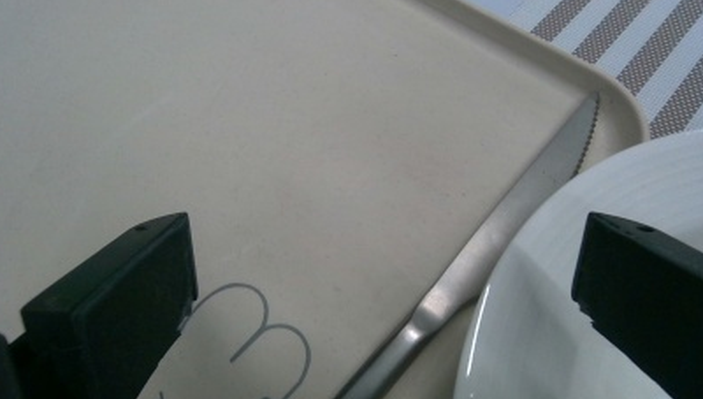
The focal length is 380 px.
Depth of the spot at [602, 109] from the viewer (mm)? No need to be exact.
162 millimetres

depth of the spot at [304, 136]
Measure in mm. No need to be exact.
171 millimetres

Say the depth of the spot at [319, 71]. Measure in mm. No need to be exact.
186 millimetres

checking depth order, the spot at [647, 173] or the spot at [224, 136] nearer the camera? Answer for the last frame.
the spot at [647, 173]

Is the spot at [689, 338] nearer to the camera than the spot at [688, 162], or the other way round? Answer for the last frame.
the spot at [689, 338]

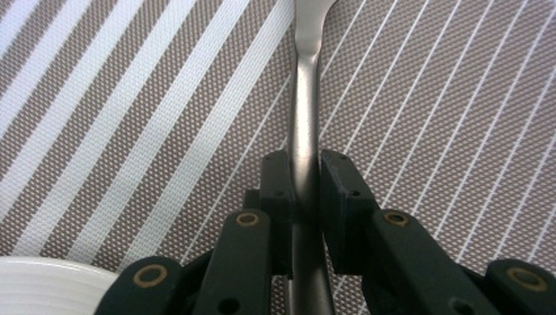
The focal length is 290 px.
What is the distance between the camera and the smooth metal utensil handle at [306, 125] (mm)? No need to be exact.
100 millimetres

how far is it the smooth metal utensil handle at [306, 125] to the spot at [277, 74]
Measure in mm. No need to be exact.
42 millimetres

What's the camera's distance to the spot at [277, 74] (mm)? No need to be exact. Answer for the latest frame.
130 millimetres

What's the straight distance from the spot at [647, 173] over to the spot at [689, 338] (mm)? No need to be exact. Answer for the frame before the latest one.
73 millimetres

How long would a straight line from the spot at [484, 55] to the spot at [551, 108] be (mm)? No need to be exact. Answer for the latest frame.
37 millimetres

